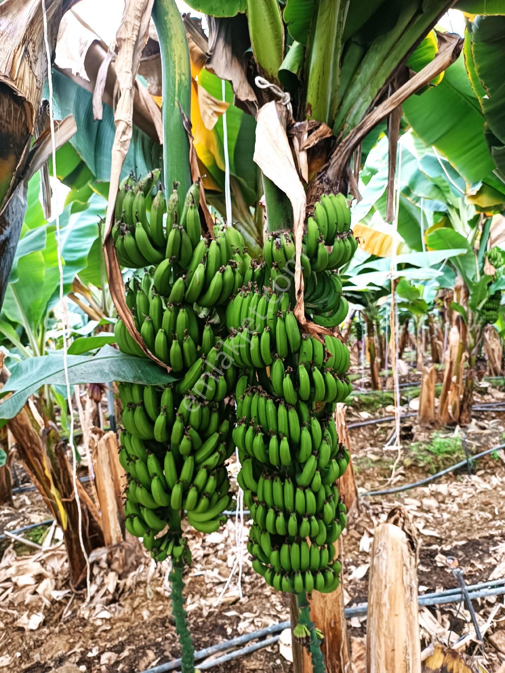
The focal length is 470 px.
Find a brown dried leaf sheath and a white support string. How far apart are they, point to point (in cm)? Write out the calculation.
Brown dried leaf sheath: pixel (286, 182), depth ≈ 116.1 cm
White support string: pixel (238, 503), depth ≈ 147.4 cm
Offset in the image plane ≈ 90.9 cm
Depth offset = 147.4 - 116.1 = 31.3 cm
Total distance = √(offset in the image plane² + depth offset²) = √(90.9² + 31.3²) = 96.1 cm
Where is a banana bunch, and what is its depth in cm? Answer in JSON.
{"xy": [292, 404], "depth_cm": 117.3}
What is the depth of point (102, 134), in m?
1.806
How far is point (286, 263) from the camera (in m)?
1.190
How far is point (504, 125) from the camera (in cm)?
196.0
